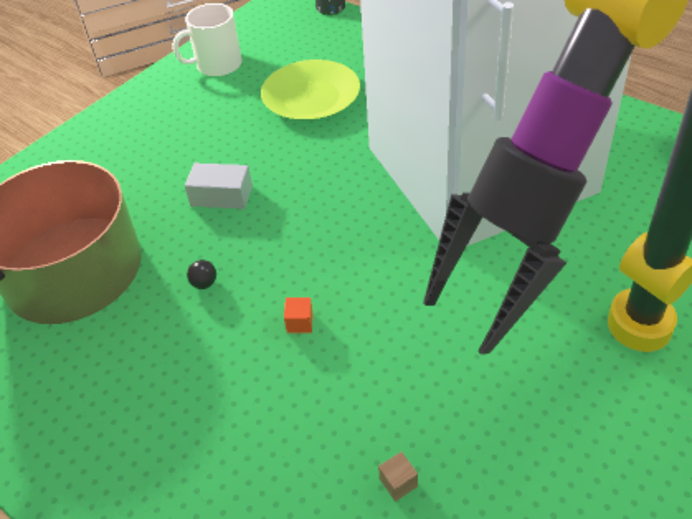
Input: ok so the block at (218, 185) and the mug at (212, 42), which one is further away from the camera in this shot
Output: the mug
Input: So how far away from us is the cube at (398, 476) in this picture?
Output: 32.1 in
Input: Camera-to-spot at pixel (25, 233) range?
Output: 43.4 in
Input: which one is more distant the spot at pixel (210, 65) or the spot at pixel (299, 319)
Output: the spot at pixel (210, 65)
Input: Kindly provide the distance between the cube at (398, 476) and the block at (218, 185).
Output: 19.8 in
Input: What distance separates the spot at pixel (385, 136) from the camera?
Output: 43.8 in
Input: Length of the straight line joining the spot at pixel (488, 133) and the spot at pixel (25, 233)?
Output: 26.7 in
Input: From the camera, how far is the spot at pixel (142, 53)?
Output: 104.7 in
